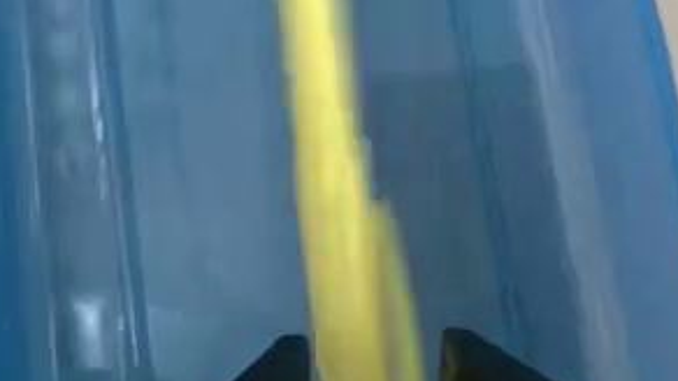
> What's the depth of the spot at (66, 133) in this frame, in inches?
7 inches
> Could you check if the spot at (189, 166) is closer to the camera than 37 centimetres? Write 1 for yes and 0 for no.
1
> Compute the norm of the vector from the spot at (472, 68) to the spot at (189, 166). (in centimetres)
7 centimetres
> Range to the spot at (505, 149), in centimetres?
19 centimetres
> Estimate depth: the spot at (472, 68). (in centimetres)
19 centimetres
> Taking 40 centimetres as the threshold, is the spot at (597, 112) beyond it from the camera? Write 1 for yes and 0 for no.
0
